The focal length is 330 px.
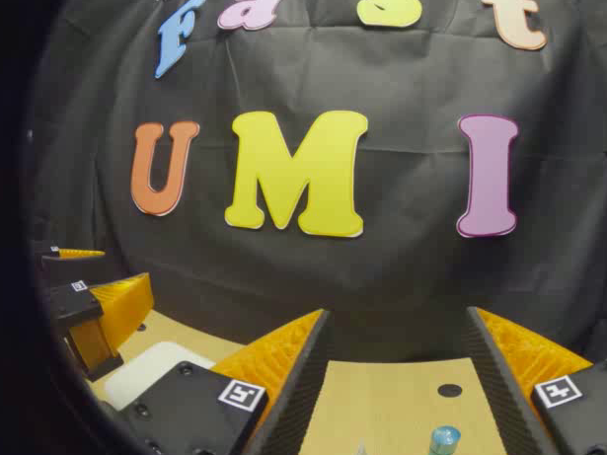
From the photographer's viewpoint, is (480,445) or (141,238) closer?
(480,445)

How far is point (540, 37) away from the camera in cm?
64.7

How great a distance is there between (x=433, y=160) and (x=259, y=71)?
571 millimetres

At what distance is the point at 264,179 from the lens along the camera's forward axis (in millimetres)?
829

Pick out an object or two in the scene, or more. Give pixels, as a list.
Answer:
- bottle [442, 453]

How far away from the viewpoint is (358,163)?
765 mm

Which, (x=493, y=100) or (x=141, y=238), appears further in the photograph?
(x=141, y=238)

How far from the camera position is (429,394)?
0.608 metres

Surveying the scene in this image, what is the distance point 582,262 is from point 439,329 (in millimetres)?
479

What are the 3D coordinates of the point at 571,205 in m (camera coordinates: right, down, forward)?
(0.737, -0.060, 0.675)

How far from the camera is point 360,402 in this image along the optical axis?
1.970 ft

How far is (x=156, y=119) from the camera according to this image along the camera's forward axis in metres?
0.953

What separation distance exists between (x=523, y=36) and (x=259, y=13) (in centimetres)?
85.6

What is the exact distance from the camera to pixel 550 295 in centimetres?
68.6

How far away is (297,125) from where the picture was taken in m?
0.816

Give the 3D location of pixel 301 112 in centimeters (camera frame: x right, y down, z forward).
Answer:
(-1.7, -34.3, 81.2)

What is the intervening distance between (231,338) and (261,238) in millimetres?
359
